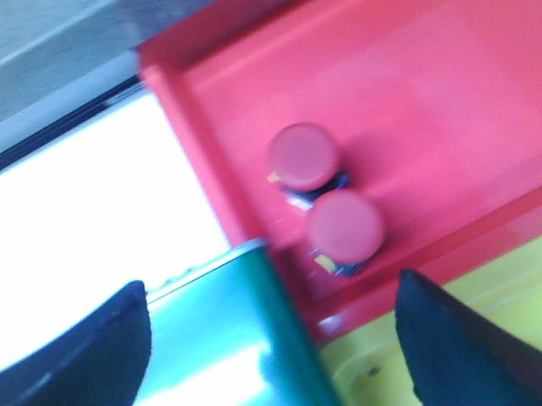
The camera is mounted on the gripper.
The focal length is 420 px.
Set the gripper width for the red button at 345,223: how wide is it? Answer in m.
0.037 metres.
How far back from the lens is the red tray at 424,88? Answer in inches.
11.5 inches.
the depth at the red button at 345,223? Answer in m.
0.203 metres.
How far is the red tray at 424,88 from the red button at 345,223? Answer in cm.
14.4 centimetres.
